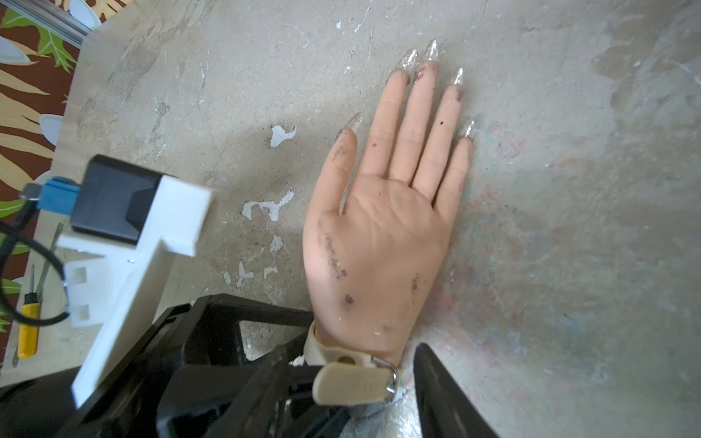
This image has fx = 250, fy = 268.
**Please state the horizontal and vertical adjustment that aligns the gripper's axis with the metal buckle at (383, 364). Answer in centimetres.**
The gripper should go 1.8 cm to the right and 3.5 cm down.

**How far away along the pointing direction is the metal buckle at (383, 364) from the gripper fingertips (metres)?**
Estimated 0.023 m.

